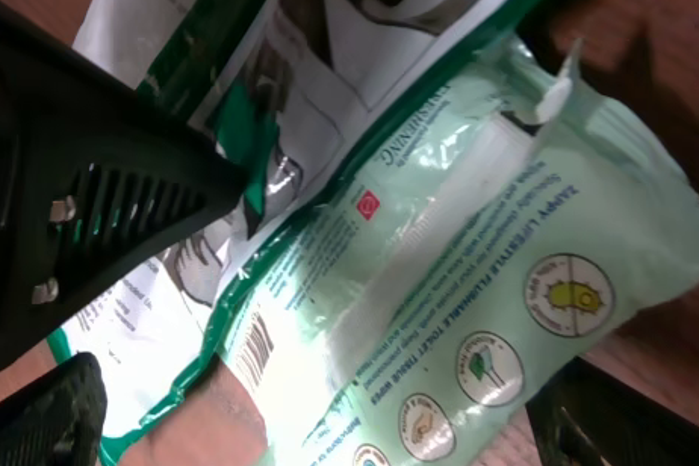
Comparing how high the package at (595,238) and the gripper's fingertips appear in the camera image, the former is higher.
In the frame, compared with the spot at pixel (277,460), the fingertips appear higher.
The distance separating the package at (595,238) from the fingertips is 2.3 in.
